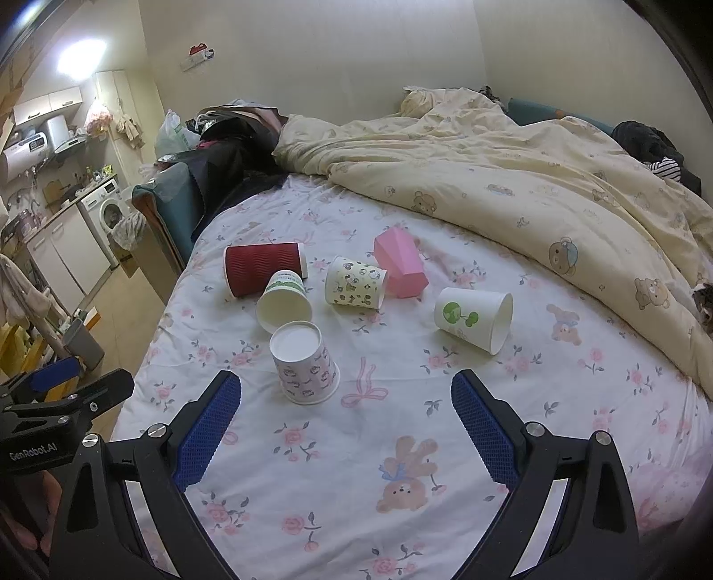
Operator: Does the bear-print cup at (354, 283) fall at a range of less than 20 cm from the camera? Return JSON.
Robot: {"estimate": false}
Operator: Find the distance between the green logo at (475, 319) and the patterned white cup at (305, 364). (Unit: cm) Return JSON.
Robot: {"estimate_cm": 17.8}
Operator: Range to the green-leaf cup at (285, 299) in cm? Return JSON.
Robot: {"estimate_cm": 33.6}
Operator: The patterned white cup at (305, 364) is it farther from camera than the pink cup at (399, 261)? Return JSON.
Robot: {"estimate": false}
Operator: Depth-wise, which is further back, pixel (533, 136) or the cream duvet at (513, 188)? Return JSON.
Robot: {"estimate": "pixel (533, 136)"}
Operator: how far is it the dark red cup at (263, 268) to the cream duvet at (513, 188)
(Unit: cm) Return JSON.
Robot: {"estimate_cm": 47.0}
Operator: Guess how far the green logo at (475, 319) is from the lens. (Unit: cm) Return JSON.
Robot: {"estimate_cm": 26.5}
